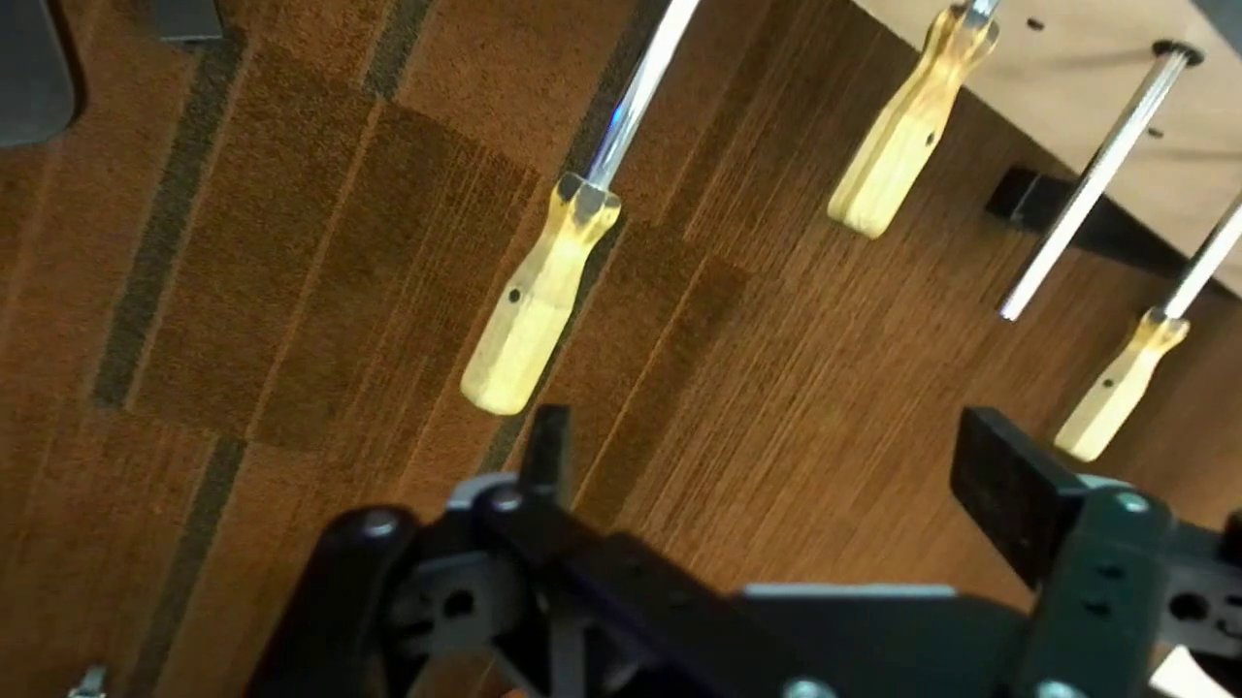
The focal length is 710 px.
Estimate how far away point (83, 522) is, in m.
1.170
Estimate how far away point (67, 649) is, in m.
1.259
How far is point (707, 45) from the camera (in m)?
1.148
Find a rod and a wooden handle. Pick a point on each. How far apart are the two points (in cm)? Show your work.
Rod: at (1161, 76), depth ≈ 45.9 cm
Wooden handle: at (528, 321), depth ≈ 33.9 cm
Difference across the image ≈ 42.4 cm
Depth difference = 45.9 - 33.9 = 12.0 cm
Total distance = √(difference across the image² + depth difference²) = √(42.4² + 12.0²) = 44.1 cm
